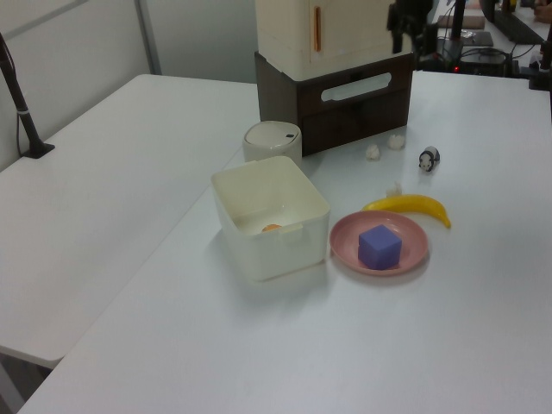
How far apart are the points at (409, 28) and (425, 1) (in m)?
0.062
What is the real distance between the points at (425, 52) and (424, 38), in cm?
2.7
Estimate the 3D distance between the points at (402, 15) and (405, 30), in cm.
3.0
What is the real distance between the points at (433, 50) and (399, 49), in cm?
12.5
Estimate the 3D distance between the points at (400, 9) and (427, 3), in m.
0.051
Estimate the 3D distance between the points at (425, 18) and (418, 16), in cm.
1.6
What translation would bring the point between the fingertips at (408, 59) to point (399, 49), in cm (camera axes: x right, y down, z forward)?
-1.2, -3.1, 2.8
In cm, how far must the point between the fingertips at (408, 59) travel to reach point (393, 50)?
4.5
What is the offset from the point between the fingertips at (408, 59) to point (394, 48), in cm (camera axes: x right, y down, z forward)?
-2.5, -3.1, 2.2
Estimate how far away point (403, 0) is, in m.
1.027
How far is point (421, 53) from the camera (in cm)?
107.0
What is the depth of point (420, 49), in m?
1.068
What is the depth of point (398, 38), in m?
1.149
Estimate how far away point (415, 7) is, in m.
1.024
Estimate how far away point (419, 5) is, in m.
1.022
